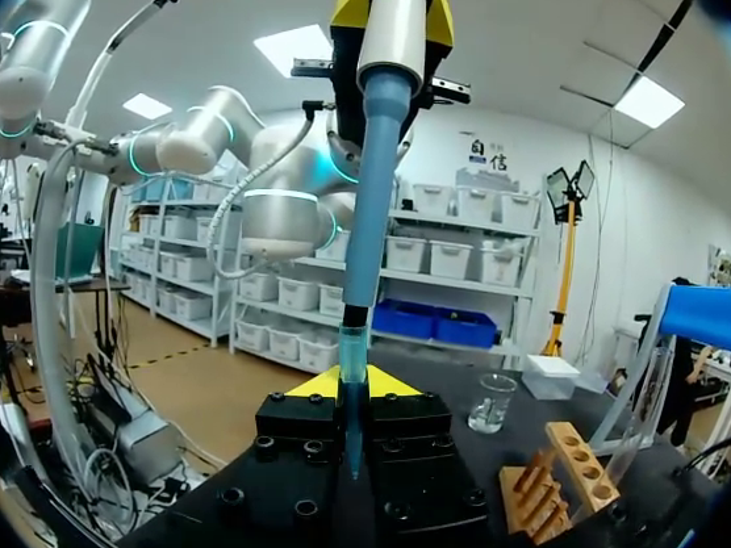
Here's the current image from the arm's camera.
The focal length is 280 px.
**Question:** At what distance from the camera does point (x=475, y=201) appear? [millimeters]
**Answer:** approximately 1784 millimeters

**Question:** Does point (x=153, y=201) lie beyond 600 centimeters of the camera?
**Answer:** nope

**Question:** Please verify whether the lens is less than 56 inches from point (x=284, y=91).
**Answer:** nope

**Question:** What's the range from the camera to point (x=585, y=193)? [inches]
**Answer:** approximately 54.6 inches

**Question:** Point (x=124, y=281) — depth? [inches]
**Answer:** approximately 112.8 inches

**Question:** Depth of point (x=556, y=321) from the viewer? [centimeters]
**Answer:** approximately 148.3 centimeters

